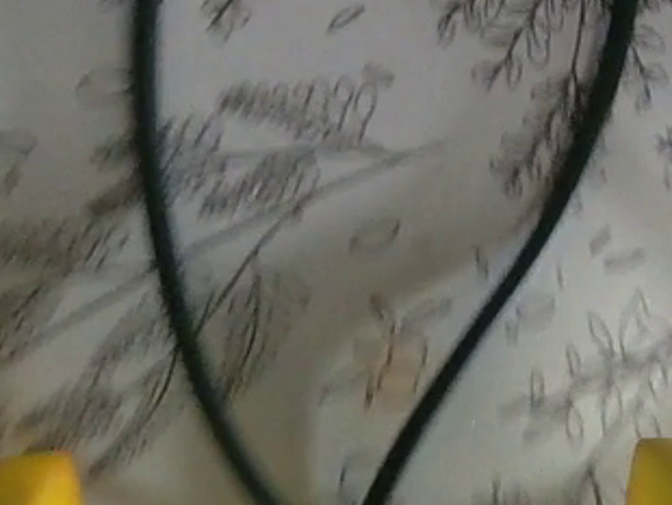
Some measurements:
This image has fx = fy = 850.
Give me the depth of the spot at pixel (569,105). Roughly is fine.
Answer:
4 inches.
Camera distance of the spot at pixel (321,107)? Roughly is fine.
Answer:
4 inches.
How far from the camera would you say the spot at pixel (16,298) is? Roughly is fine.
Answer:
4 inches.
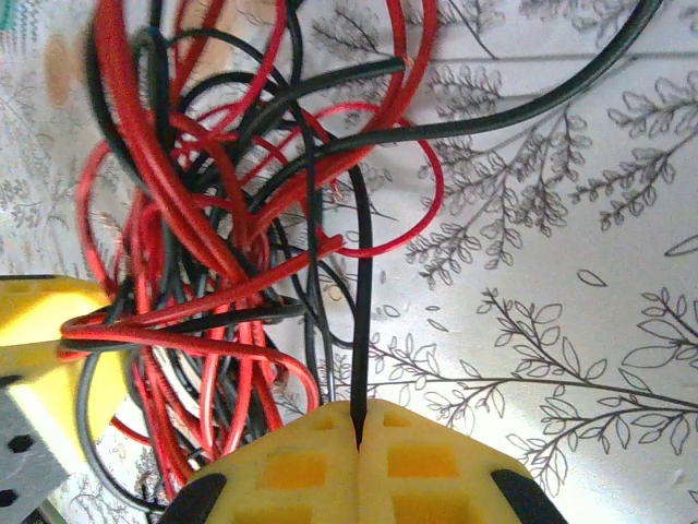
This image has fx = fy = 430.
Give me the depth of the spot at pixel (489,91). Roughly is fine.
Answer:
4 inches.
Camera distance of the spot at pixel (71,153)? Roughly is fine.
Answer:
10 inches.
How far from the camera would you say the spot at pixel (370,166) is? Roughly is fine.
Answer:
5 inches.
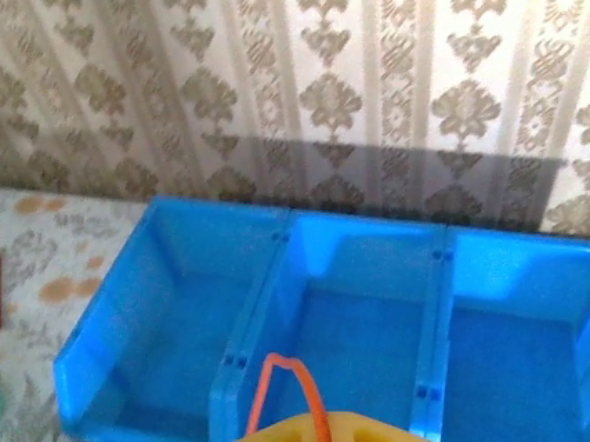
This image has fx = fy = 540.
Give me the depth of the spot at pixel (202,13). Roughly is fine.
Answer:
22 inches.
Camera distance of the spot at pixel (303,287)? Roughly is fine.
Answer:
23 inches.
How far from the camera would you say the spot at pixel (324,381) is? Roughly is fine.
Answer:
21 inches.
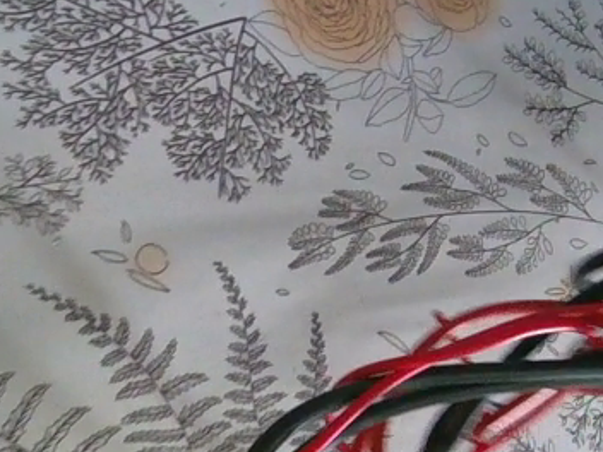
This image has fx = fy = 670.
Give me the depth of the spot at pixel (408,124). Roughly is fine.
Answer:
8 inches.
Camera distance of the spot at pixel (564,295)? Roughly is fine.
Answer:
8 inches.
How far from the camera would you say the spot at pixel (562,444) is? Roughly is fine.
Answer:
8 inches.
